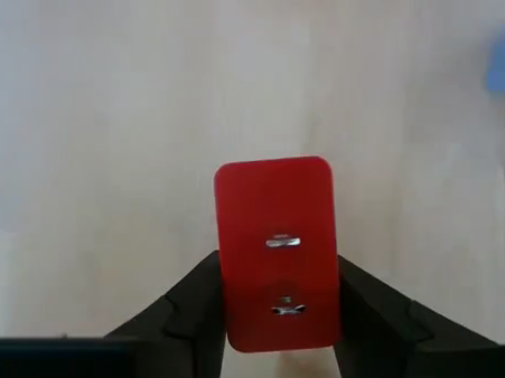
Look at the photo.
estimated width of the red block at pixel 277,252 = 2.7cm
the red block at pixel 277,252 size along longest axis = 4.4cm
